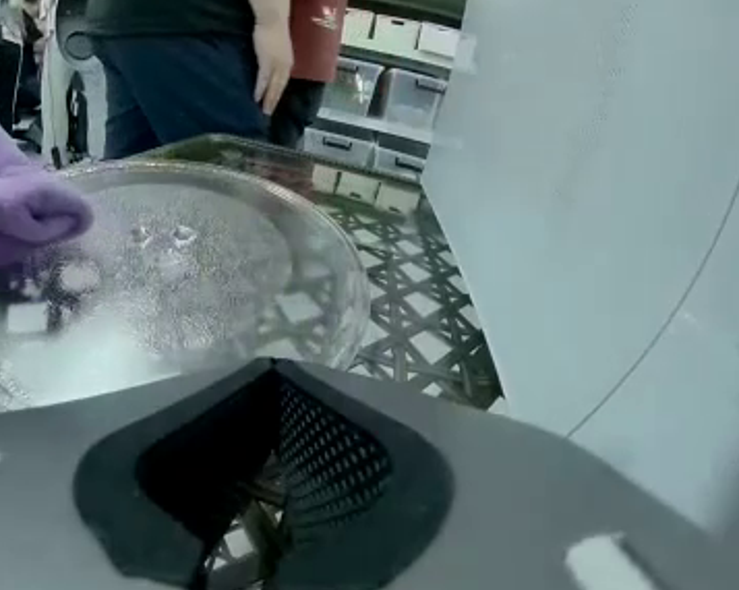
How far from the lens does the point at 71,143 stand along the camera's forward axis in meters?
1.25

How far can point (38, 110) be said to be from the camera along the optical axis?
1130 millimetres

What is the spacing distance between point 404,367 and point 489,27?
10.90 inches

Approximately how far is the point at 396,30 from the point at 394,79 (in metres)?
0.27

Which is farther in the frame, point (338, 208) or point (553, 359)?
point (338, 208)

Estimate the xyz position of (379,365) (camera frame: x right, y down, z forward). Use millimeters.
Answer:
(6, 38, 178)

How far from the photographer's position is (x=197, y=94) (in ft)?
1.25

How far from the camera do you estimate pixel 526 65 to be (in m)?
0.16

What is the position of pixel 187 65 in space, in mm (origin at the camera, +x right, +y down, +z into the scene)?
(-273, -355, 343)

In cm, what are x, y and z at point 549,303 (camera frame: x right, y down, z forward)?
(7.1, 0.6, 12.5)

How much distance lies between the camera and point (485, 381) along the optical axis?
0.19 m

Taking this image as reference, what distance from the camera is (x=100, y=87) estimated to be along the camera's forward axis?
102.5 centimetres

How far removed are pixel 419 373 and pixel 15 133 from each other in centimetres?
296.0

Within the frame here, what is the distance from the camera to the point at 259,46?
1.229ft

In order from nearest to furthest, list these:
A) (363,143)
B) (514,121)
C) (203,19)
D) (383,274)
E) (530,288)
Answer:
(530,288) → (514,121) → (383,274) → (203,19) → (363,143)

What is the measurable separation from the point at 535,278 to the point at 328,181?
0.30m

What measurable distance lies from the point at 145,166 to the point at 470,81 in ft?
1.02

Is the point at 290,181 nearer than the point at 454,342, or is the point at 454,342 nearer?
the point at 454,342

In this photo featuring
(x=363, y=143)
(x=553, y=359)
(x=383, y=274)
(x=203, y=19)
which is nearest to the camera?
(x=553, y=359)

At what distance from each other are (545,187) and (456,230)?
0.10m

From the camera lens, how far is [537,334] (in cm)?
12.8

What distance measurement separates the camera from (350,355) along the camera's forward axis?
0.16 m
